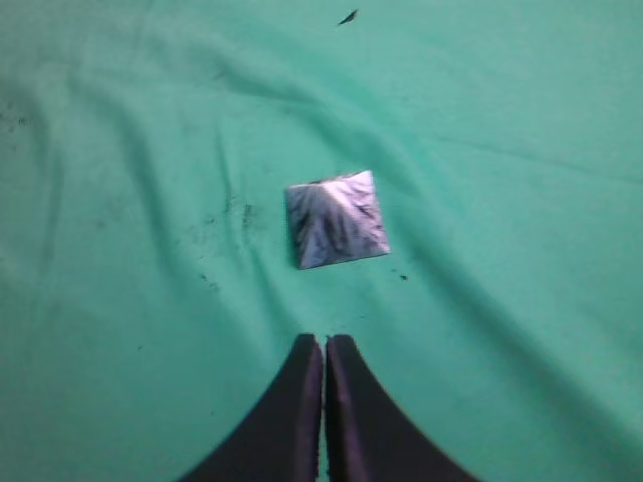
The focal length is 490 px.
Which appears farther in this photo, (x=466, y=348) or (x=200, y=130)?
(x=200, y=130)

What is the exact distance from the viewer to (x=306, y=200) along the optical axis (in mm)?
335

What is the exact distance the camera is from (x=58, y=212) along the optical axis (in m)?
0.35

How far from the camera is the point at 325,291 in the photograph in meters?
0.32

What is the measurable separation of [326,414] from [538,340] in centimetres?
23.1

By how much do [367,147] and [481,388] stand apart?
173mm

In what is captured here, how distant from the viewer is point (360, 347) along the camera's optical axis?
0.30 metres

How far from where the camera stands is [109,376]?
0.32 meters

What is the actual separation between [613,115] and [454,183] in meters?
0.12

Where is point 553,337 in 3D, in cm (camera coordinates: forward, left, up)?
(29.6, -13.7, -6.9)

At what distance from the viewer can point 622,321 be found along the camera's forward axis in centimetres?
29.5

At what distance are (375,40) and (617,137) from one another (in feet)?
0.60

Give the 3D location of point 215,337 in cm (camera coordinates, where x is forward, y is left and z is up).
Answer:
(31.5, 6.9, -7.4)

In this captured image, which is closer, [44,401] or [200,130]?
[44,401]

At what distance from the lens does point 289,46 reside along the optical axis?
387 mm

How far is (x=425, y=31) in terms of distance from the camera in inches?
14.91

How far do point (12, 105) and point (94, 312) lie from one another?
190 mm

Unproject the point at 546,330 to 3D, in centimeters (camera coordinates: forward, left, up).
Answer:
(29.8, -13.3, -6.5)

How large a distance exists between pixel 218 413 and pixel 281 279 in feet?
0.29

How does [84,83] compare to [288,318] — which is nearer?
[288,318]

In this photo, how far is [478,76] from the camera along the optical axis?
0.36 m
